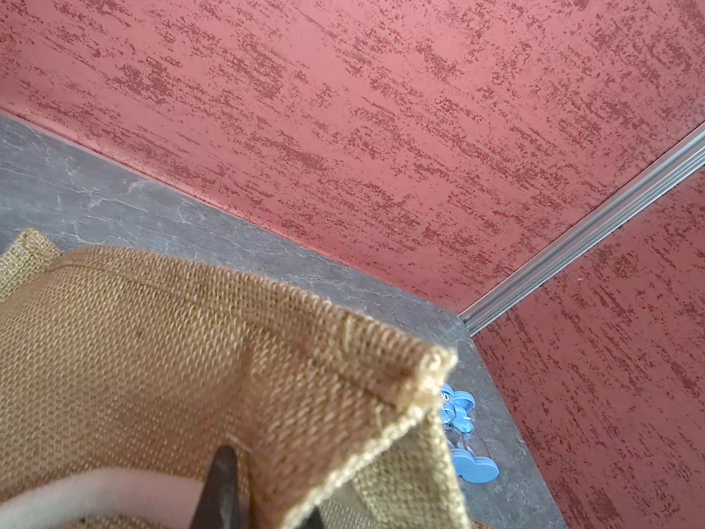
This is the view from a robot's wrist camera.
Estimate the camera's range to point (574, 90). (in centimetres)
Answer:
65.8 cm.
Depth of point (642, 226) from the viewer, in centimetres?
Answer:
82.3 cm.
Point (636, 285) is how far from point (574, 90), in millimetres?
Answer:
326 mm.
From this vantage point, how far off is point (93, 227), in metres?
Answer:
0.420 m.
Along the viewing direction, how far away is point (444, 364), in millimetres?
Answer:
83 mm.
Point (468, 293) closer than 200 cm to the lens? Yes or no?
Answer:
Yes.
